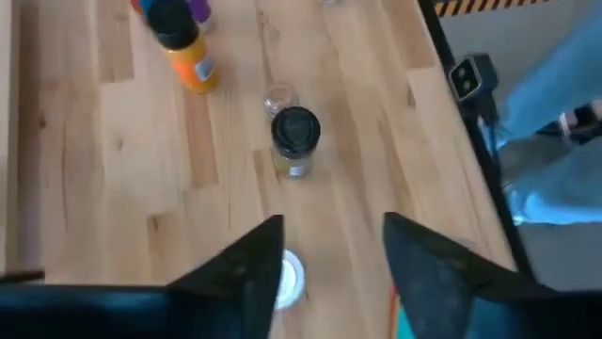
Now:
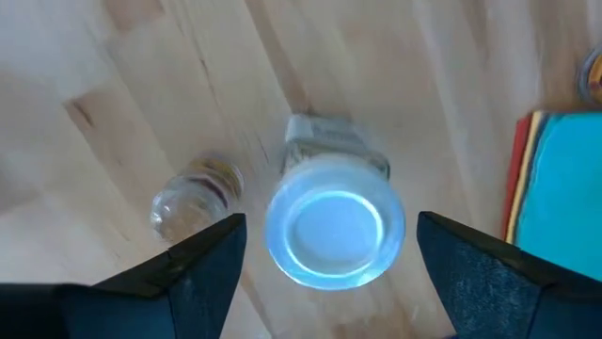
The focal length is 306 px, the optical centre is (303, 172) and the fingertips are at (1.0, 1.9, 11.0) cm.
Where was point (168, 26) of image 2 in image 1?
[218, 190]
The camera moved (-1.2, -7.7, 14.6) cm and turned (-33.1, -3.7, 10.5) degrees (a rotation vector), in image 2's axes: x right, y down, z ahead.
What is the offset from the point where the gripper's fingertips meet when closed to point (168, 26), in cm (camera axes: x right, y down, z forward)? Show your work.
Same point in image 1: (218, 190)
Lens distortion: small
Without the rotation = (218, 190) rotated by (33.1, 3.7, -10.5) degrees = (217, 16)
Parallax in x = 217 - 168 = 49 px
Pixels from centre = 217 - 303 = -86 px
Depth = (focal length * move right - pixels from centre * move ahead) / parallax = (306 * (-1.2) - (-86) * 14.6) / 49 = (-367.2 - (-1255.6)) / 49 = 888.4 / 49 = 18.1 cm
Right of the camera = (x - centre x) * depth / focal length = (168 - 303) * 18.1 / 306 = -8.0 cm
Down from the camera = (y - centre y) * depth / focal length = (26 - 172) * 18.1 / 306 = -8.6 cm
Offset = (right, down, depth) - fingertips = (-8.0, -8.6, 18.1) - (1.0, 1.9, 11.0) = (-9.0, -10.5, 7.1) cm
If I closed now, would that point be between the fingertips? no
